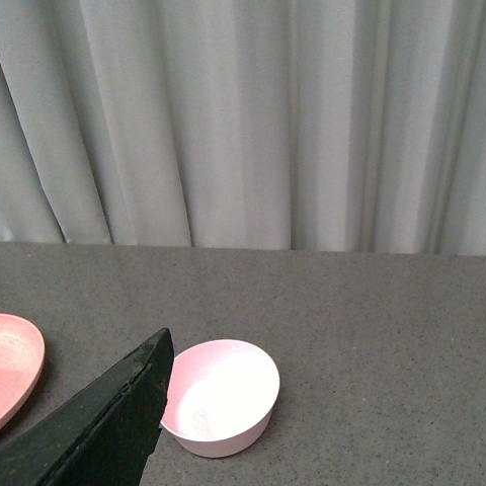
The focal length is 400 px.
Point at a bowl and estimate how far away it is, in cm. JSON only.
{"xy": [221, 396], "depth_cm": 44.1}
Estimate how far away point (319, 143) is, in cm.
62.6
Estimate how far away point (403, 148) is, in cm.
63.6
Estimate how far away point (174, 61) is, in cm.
57.5
